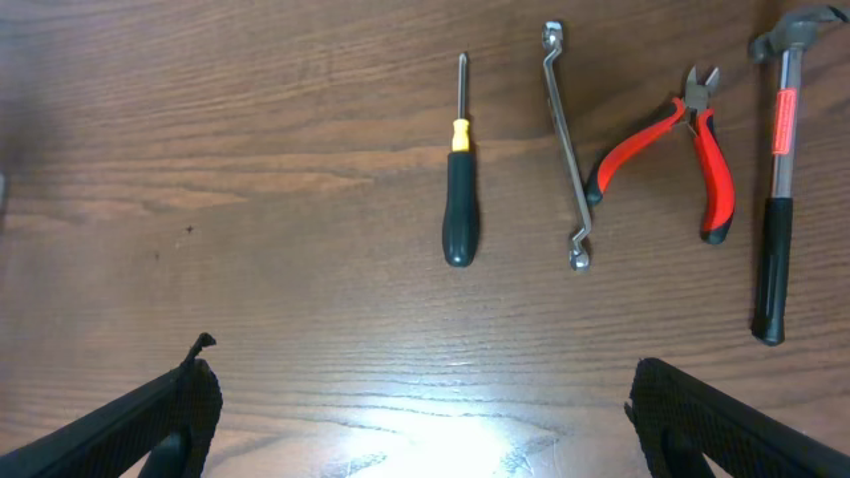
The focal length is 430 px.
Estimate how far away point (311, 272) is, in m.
0.319
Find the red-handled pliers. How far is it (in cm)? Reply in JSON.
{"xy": [717, 177], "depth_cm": 24.9}
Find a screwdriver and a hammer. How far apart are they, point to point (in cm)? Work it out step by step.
Screwdriver: pixel (457, 199), depth ~ 28.3 cm
Hammer: pixel (774, 186), depth ~ 23.5 cm
Offset across the image ~ 17.1 cm
Depth offset = 28.3 - 23.5 = 4.8 cm
Total distance = sqrt(offset across the image**2 + depth offset**2) = sqrt(17.1**2 + 4.8**2) = 17.8 cm
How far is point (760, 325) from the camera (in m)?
0.240
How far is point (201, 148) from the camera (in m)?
0.354
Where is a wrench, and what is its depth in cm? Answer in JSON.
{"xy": [565, 146], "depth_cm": 27.9}
